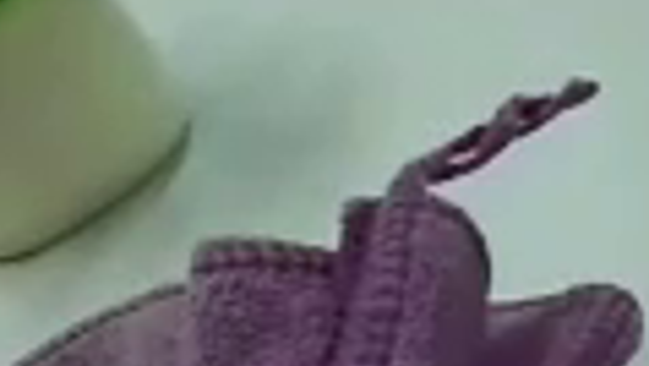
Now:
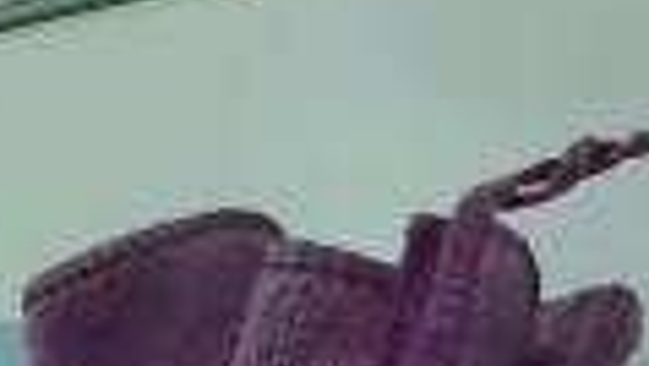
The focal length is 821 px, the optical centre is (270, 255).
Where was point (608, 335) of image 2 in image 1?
on the gripper
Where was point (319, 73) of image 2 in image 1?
out of view
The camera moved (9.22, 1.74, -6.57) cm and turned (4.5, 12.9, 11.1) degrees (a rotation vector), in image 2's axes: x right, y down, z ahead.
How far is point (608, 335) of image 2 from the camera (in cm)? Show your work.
Same point in image 1: it moves with the camera, so can't triangulate
Estimated depth ≈ 11.5 cm
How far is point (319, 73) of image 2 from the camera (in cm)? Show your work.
Same point in image 1: out of view, so can't triangulate
Estimated depth ≈ 25.2 cm
